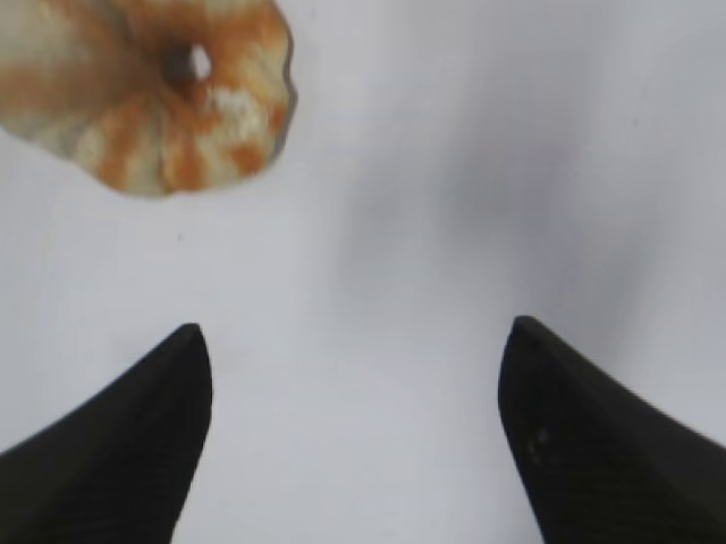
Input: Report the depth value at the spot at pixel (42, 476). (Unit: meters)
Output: 0.066m
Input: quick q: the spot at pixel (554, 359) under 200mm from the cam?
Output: Yes
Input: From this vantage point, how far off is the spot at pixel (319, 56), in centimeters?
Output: 21.7cm
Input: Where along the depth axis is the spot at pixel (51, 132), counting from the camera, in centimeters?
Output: 18.3cm
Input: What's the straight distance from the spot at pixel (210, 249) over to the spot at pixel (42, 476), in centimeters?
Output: 18.8cm
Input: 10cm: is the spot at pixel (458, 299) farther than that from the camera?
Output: Yes
